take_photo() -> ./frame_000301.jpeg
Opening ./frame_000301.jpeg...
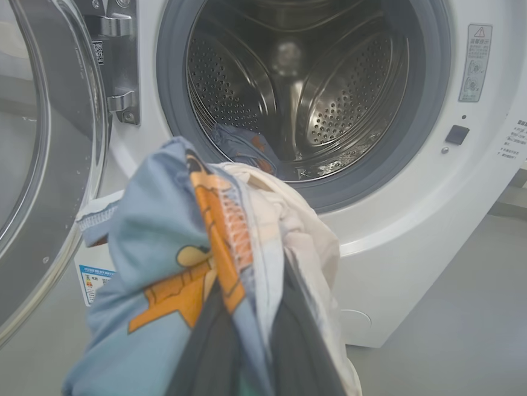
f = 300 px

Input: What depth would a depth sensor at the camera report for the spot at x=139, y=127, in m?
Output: ~0.354 m
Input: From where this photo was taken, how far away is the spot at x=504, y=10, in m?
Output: ~0.272 m
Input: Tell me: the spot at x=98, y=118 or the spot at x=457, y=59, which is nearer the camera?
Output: the spot at x=98, y=118
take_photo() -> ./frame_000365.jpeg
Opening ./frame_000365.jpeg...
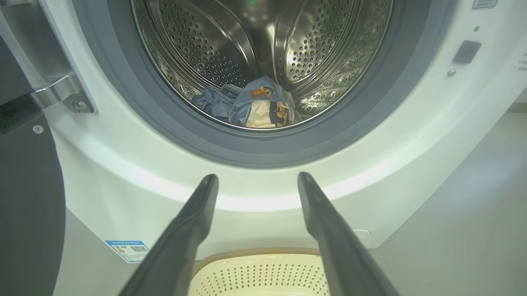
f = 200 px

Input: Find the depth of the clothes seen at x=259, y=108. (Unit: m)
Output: ~0.361 m
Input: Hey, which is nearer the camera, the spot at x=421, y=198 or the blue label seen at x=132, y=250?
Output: the spot at x=421, y=198
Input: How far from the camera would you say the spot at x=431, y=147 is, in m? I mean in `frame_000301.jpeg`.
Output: ~0.364 m
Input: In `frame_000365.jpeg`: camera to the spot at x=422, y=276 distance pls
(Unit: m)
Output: ~0.432 m
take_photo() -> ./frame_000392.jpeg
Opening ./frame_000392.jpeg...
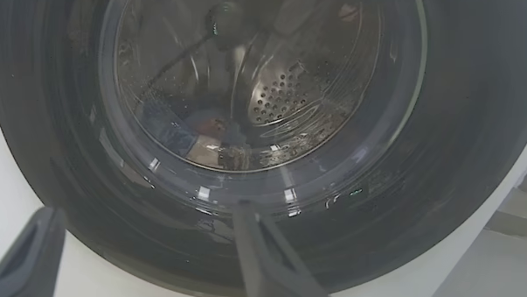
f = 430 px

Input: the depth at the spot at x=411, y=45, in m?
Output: ~0.420 m
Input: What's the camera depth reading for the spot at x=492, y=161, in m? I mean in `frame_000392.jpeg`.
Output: ~0.421 m
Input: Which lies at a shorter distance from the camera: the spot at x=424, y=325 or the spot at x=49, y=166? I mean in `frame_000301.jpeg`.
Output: the spot at x=49, y=166
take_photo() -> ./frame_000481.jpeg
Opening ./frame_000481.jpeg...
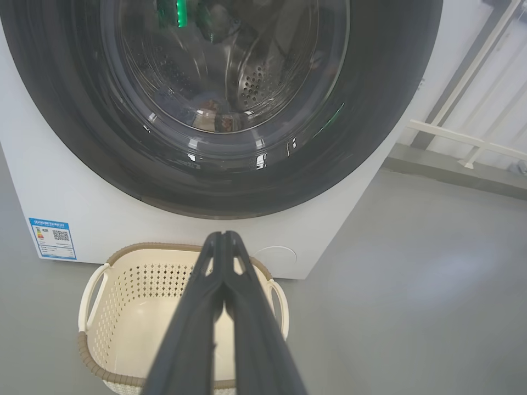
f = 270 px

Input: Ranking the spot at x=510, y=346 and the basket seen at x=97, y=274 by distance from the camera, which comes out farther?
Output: the spot at x=510, y=346
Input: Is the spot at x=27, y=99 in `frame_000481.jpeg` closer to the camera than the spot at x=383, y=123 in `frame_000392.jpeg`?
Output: yes
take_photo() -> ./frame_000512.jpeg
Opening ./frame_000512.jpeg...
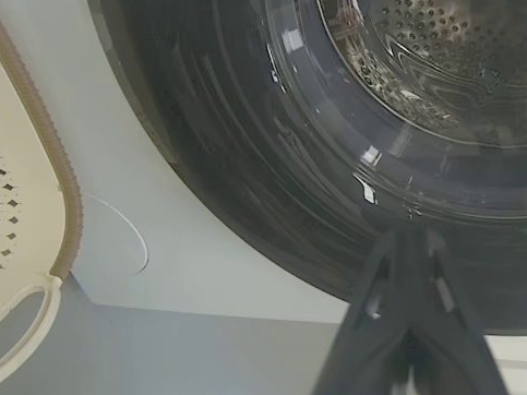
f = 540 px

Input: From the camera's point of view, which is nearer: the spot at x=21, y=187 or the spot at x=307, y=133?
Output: the spot at x=307, y=133
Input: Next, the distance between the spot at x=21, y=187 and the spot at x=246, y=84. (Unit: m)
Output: ~0.207 m
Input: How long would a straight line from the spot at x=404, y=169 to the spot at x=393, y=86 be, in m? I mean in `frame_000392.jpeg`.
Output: ~0.079 m
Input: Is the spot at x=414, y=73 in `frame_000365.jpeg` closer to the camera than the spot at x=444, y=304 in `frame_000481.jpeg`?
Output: yes
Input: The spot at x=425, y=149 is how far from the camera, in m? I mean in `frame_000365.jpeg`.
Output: ~0.252 m
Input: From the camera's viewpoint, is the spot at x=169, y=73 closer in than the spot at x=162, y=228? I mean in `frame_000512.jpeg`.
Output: yes
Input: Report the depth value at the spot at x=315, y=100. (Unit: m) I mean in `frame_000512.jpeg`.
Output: ~0.370 m
